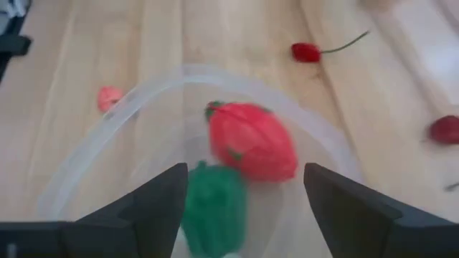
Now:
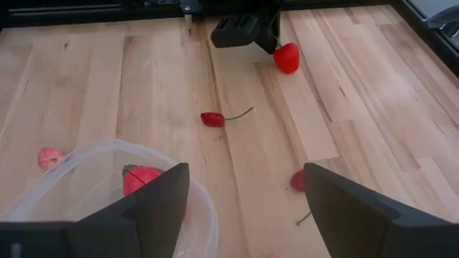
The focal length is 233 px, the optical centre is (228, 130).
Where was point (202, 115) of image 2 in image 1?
[293, 46]
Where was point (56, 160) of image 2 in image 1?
[117, 101]
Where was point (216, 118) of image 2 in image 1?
[313, 49]
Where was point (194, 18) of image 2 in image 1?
out of view
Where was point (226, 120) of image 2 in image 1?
[323, 53]
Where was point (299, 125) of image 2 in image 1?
[428, 59]
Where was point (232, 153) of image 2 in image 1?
[336, 95]
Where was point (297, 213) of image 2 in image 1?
[445, 176]
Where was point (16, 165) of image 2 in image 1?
[74, 110]
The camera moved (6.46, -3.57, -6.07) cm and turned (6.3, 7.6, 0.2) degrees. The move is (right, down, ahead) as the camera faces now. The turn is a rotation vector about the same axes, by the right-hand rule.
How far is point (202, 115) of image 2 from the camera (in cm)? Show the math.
In image 1: (293, 46)
Lens distortion: small
Without the rotation = (293, 46) rotated by (-6.3, -7.6, -0.2) degrees = (259, 76)
Disparity in x = 259 - 202 = 57 px
Pixels from centre = 259 - 228 = 31 px
Depth = (focal length · move right - pixels from centre · move ahead) / disparity = (233 · 6.46 - 31 · (-6.07)) / 57 = (1505.18 - (-188.17)) / 57 = 1693.35 / 57 = 29.7 cm
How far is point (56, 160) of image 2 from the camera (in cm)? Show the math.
In image 1: (117, 101)
Lens distortion: small
Without the rotation = (117, 101) rotated by (-6.3, -7.6, -0.2) degrees = (77, 126)
Disparity in y = 126 - 160 = -34 px
Pixels from centre = 126 - 130 = -4 px
Depth = (focal length · move down - pixels from centre · move ahead) / disparity = (233 · (-3.57) - (-4) · (-6.07)) / (-34) = (-831.81 - 24.28) / (-34) = -856.09 / (-34) = 25.2 cm
